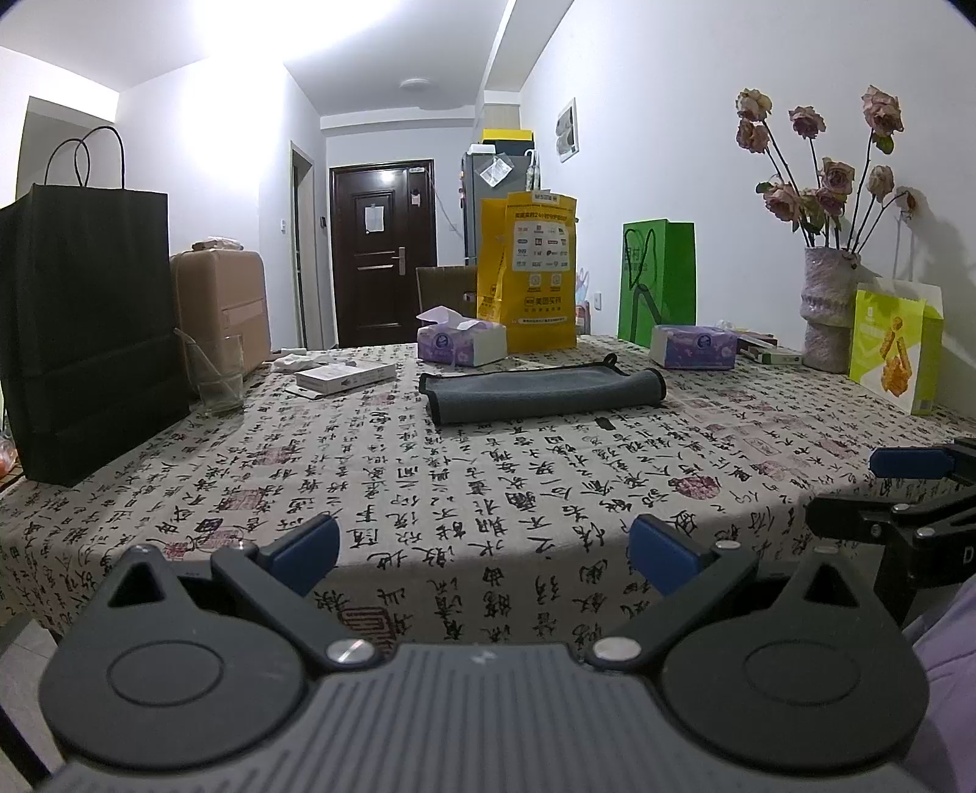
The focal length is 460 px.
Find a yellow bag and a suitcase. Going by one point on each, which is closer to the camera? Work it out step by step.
Yellow bag: at (526, 257), depth ≈ 79.5 cm
Suitcase: at (218, 287), depth ≈ 58.6 cm
Compare the depths: 58.6 < 79.5
Answer: suitcase
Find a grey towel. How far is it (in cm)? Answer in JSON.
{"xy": [591, 387], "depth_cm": 52.7}
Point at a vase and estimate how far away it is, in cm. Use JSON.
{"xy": [831, 274], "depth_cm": 63.5}
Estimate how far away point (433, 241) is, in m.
4.722
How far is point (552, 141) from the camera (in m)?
2.678
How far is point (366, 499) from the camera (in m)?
0.343
